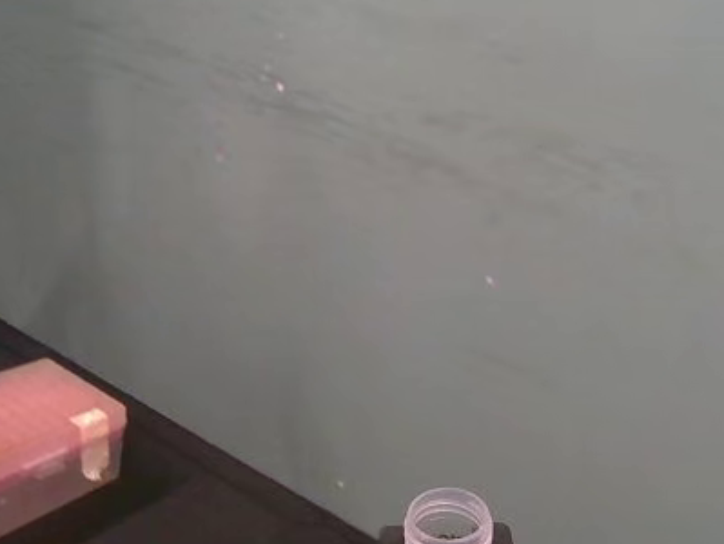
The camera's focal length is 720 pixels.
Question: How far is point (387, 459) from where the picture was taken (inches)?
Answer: 35.5 in

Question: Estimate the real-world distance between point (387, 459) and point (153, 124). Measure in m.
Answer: 0.535 m

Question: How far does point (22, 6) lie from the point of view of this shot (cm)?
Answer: 105.2 cm

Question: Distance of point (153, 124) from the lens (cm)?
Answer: 96.8 cm

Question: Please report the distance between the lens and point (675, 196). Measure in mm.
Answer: 637 mm

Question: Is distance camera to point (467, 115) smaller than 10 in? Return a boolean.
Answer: false

